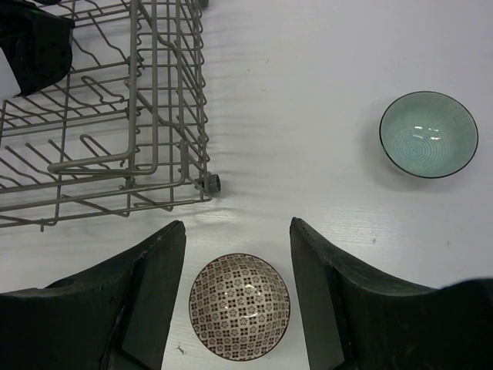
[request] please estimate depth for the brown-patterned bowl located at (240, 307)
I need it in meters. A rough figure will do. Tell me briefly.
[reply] Depth: 0.38 meters.
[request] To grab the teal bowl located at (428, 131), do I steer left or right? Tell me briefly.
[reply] right
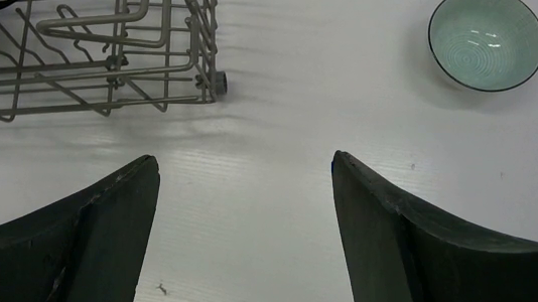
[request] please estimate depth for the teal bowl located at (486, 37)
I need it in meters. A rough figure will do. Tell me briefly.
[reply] Depth: 0.43 meters.
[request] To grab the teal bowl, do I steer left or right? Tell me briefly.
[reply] right
